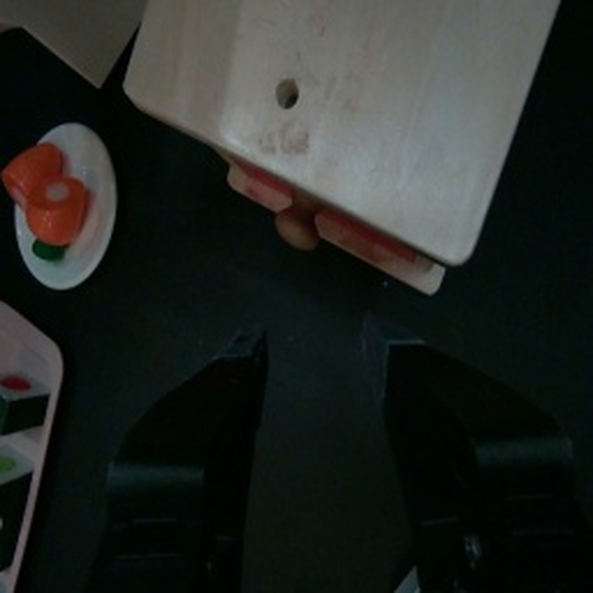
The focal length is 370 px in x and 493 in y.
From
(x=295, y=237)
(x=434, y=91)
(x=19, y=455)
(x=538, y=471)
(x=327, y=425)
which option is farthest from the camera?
(x=19, y=455)

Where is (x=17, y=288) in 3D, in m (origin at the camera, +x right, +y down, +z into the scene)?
(-0.258, -0.005, 0.330)

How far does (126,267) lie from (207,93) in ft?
0.629

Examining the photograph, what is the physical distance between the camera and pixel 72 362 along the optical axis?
307 millimetres

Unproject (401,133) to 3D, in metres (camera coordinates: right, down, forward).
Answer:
(0.036, -0.042, 0.125)

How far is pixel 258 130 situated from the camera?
5.47 inches

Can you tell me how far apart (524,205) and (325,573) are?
215 mm

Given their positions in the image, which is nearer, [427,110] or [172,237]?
[427,110]

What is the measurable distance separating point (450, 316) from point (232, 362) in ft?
0.539

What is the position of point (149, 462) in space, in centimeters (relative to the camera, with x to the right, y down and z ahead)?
(-3.0, 2.5, 7.2)

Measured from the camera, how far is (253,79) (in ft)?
0.458

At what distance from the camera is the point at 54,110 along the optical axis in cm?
33.3

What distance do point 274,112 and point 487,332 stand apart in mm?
165

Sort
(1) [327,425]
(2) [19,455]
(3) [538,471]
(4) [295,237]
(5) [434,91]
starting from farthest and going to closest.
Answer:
1. (2) [19,455]
2. (1) [327,425]
3. (4) [295,237]
4. (5) [434,91]
5. (3) [538,471]

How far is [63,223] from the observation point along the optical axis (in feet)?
0.917

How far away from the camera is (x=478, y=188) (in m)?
0.118

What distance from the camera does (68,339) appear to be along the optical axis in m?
0.310

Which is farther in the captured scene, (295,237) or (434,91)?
(295,237)

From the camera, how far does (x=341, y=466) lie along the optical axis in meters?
0.238

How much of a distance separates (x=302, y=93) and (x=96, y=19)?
0.220 metres

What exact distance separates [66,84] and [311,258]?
0.267m

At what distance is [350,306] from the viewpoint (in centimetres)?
24.5
